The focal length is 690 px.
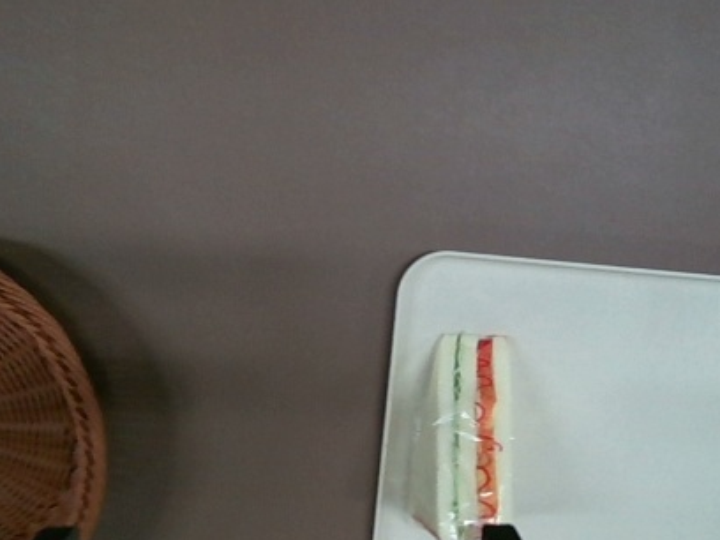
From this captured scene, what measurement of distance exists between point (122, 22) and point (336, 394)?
0.974 ft

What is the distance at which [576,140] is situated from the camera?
473 mm

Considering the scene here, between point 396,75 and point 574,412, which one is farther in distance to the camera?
point 574,412

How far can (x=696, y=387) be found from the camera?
495 millimetres

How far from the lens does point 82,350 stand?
50.2cm

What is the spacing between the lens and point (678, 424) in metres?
0.500

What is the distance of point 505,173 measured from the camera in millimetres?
478

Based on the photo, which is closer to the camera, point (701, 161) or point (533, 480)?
point (701, 161)

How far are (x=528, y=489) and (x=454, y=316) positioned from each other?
0.148 m

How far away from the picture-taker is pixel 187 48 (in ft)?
1.542

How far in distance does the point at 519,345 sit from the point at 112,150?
1.047ft

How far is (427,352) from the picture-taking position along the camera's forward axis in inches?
19.54

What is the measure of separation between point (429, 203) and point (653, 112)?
0.539ft

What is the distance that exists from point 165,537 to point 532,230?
36.4 centimetres

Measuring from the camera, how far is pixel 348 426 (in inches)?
20.01

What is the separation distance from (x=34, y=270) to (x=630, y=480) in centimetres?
46.8

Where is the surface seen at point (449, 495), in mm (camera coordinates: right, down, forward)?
(56, 141, 421)

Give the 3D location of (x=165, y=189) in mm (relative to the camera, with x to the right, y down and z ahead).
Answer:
(-136, -56, 484)

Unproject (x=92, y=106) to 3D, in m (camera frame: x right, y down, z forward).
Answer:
(-0.183, -0.111, 0.477)

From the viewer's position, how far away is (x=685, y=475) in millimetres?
506
